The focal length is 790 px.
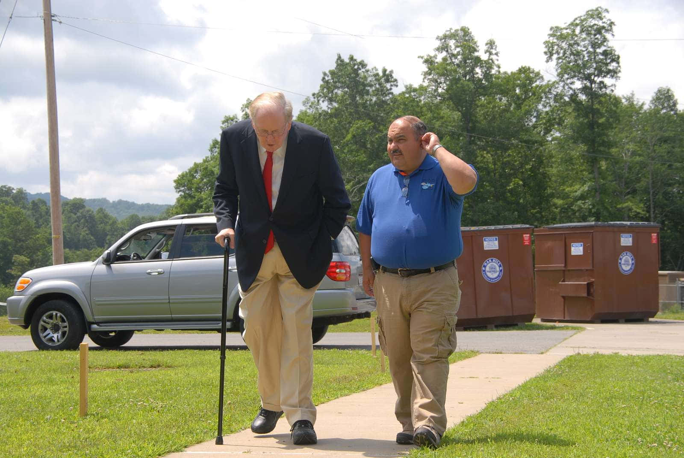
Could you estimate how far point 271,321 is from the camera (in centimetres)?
498

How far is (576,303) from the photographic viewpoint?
17875mm

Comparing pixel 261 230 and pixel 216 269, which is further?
pixel 216 269

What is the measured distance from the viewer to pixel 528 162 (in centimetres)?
5050

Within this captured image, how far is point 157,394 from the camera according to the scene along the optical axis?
21.7ft

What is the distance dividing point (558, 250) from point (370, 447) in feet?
46.2

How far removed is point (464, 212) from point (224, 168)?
1777 inches

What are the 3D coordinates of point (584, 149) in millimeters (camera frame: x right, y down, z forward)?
(14901, -4910, 48562)

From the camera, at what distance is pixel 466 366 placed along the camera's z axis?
9.23m

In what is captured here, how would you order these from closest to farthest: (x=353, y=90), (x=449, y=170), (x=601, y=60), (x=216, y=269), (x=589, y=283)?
(x=449, y=170) → (x=216, y=269) → (x=589, y=283) → (x=601, y=60) → (x=353, y=90)

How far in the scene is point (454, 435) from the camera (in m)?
4.83

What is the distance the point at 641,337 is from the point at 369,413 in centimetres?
961

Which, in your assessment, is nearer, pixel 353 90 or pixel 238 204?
pixel 238 204

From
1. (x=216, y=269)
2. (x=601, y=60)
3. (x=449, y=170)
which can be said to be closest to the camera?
(x=449, y=170)

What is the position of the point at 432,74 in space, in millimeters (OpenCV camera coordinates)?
(5814, -9924, 50844)

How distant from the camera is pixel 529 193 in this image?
50938mm

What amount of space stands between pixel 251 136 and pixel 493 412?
262 centimetres

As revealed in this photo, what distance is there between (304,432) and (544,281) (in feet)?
48.0

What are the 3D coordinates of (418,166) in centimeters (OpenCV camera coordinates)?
(47, -38, 483)

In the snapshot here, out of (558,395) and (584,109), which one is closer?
(558,395)

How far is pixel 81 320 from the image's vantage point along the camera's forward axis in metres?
11.7

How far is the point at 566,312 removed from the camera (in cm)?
1806

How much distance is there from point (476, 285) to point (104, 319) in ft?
25.1
